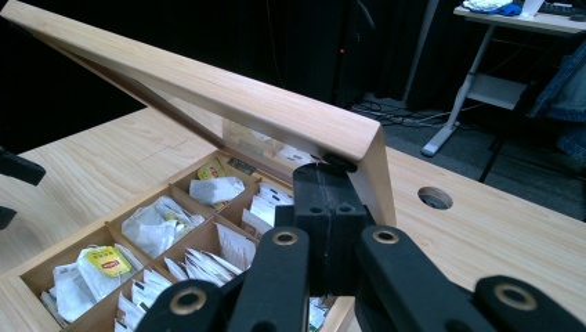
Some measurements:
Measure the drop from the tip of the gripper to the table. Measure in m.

Around 0.213 metres

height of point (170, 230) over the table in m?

Around 0.069 metres

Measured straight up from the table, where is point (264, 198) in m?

Around 0.061 metres

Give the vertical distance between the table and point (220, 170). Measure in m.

Around 0.064 metres

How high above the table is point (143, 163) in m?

Around 0.000 metres

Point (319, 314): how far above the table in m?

Around 0.075 metres

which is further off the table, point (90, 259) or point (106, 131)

Point (90, 259)

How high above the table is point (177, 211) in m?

Around 0.069 metres

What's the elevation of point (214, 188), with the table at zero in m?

Around 0.061 metres

